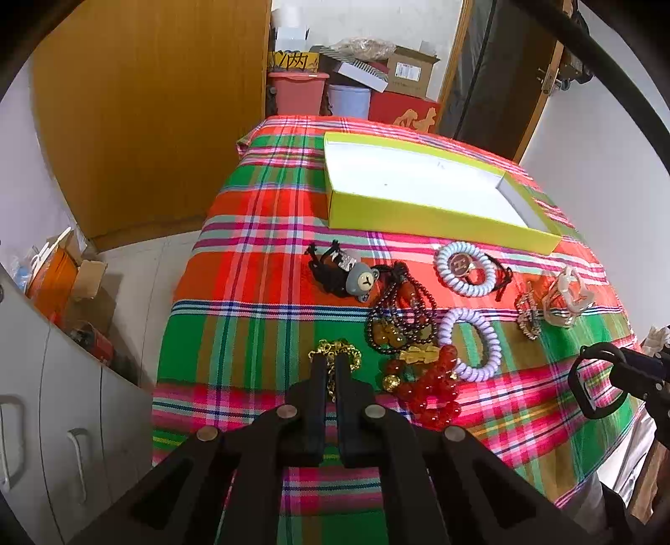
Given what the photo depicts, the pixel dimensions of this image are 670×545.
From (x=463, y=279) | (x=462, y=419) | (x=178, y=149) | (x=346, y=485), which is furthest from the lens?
(x=178, y=149)

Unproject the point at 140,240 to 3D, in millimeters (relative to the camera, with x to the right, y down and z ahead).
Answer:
(-770, -211, 805)

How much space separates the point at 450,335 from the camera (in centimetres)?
15.0

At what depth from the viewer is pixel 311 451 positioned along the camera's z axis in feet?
0.219

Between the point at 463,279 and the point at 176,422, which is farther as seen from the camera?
the point at 463,279

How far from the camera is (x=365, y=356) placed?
144 mm

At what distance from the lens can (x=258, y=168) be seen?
0.250m

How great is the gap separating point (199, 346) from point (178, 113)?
0.741 meters

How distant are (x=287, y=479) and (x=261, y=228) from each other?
0.172 meters

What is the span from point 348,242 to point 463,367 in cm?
12.0

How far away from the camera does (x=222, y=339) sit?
0.447ft

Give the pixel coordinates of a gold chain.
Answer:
[335, 356]

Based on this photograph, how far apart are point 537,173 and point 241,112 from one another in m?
2.044

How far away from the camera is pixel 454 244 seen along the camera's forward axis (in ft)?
0.645

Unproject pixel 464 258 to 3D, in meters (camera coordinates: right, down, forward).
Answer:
(0.107, -0.028, 0.189)

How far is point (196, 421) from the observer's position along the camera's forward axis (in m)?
0.107

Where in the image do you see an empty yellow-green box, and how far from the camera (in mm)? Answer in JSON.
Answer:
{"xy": [439, 212], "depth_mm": 188}

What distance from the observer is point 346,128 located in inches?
14.40

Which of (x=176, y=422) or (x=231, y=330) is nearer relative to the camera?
(x=176, y=422)
